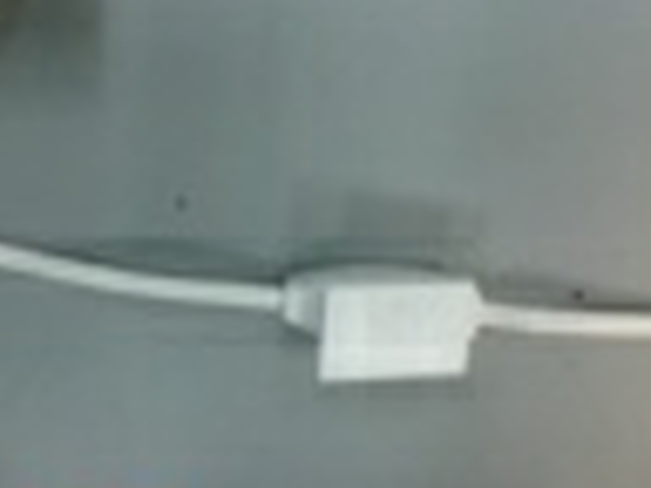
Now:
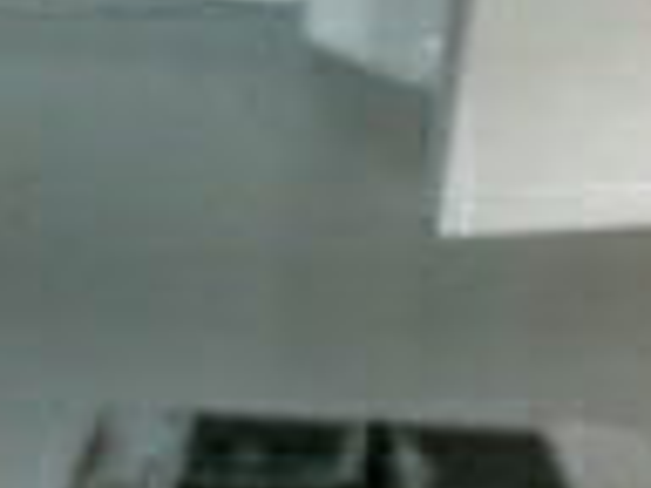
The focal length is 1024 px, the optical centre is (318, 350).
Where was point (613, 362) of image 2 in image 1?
[399, 421]
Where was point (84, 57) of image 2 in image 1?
[212, 317]
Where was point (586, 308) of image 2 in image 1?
[387, 401]
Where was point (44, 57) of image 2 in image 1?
[199, 318]
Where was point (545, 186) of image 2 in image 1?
[350, 367]
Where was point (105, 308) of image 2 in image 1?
[213, 400]
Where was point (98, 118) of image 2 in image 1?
[215, 336]
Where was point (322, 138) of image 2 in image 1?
[291, 343]
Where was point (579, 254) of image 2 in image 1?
[383, 382]
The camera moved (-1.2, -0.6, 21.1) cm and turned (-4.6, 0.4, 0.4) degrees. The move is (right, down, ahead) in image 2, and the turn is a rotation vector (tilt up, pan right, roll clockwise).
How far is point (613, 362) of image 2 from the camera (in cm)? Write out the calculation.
In image 1: (399, 421)
Lens distortion: small
With the camera's turn undone = (399, 421) rotated by (4.6, -0.4, -0.4) degrees = (392, 338)
Shift in x = 392 − 613 = -221 px
Pixels from centre = 392 − 318 = 74 px
Depth = (focal length × move right − pixels from centre × move ahead) / shift = (1024 × (-1.2) − 74 × 21.1) / (-221) = (-1228.8 − 1561.4) / (-221) = -2790.2 / (-221) = 12.6 cm
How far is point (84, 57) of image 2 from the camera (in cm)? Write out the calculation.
In image 1: (212, 317)
Lens distortion: small
With the camera's turn undone = (212, 317) rotated by (4.6, -0.4, -0.4) degrees = (204, 235)
Shift in y = 235 − 57 = 178 px
Pixels from centre = 235 − 350 = -115 px
Depth = (focal length × move down − pixels from centre × move ahead) / shift = (1024 × (-0.6) − (-115) × 21.1) / 178 = (-614.4 − (-2426.5)) / 178 = 1812.1 / 178 = 10.2 cm
